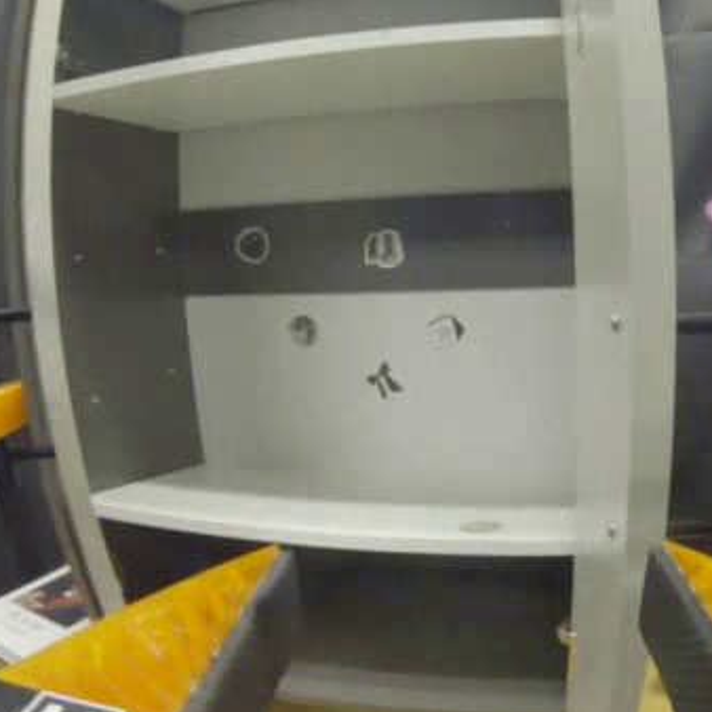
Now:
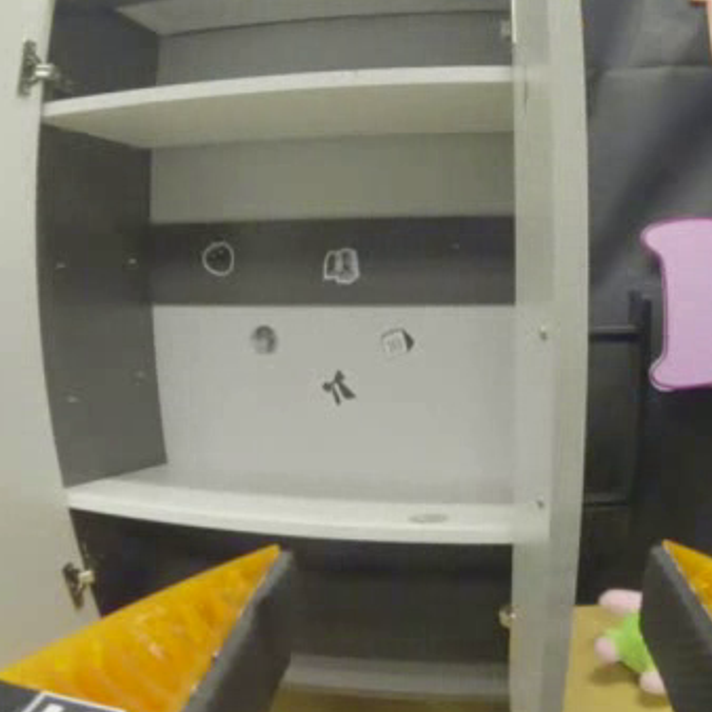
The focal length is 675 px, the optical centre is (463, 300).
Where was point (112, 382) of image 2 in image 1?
[140, 380]
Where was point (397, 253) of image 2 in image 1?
[443, 234]
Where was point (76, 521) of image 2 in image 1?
[106, 531]
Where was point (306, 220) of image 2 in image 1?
[345, 201]
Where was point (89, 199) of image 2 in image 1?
[111, 186]
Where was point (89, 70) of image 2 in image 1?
[106, 51]
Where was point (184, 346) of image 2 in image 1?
[218, 340]
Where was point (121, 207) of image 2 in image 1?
[146, 194]
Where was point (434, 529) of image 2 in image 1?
[488, 539]
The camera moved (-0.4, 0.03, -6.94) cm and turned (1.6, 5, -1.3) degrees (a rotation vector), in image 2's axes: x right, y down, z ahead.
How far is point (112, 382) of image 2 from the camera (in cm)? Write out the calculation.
In image 1: (140, 380)
Lens distortion: too large to triangulate
Estimated depth ≈ 77.1 cm
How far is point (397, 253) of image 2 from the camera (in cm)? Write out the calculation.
In image 1: (443, 234)
Lens distortion: too large to triangulate
Estimated depth ≈ 88.7 cm
